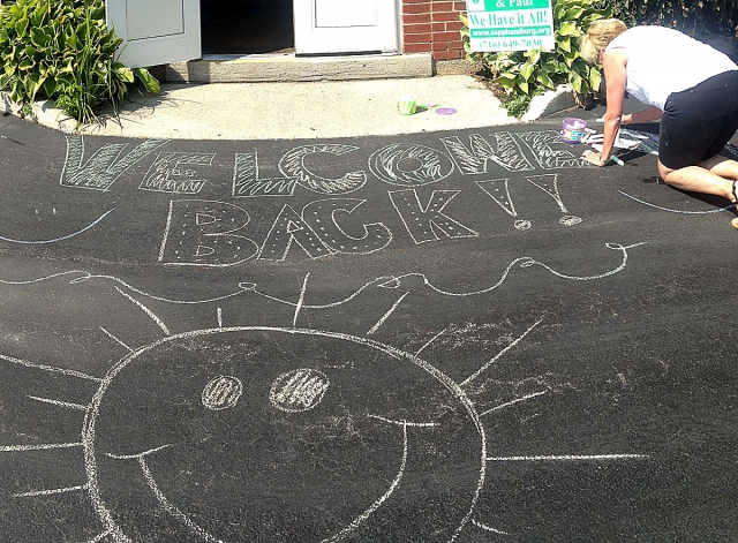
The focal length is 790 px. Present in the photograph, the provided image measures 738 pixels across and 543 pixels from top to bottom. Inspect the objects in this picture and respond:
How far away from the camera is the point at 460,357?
12.4ft

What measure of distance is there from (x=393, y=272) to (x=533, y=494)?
6.18 ft

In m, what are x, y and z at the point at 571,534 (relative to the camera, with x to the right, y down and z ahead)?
(0.72, 0.93, 2.81)

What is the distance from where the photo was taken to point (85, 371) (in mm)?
3680

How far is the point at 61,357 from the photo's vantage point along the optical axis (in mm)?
3787

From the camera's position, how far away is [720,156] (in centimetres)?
561

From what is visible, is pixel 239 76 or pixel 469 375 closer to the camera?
pixel 469 375

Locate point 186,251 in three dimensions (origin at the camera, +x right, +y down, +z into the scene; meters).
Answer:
(-1.12, -0.12, 4.85)

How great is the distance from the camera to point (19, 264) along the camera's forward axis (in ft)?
15.4

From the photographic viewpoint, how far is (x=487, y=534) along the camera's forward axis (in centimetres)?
282

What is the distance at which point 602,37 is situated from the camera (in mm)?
5516

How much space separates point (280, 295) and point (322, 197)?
4.57ft

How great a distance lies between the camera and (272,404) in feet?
11.5

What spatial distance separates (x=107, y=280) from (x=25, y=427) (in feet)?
4.34

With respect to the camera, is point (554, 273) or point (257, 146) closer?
point (554, 273)

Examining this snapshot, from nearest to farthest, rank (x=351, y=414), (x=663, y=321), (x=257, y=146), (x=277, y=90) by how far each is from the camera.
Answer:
(x=351, y=414)
(x=663, y=321)
(x=257, y=146)
(x=277, y=90)

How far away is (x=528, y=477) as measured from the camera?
305 centimetres

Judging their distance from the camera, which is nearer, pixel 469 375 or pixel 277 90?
pixel 469 375

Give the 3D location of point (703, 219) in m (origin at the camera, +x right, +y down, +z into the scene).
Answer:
(2.15, -0.33, 5.07)

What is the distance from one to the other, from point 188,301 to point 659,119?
171 inches

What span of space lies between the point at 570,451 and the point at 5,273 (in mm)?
3315

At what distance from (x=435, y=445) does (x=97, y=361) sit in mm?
1669

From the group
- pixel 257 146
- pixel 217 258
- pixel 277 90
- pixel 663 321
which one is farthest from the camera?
pixel 277 90
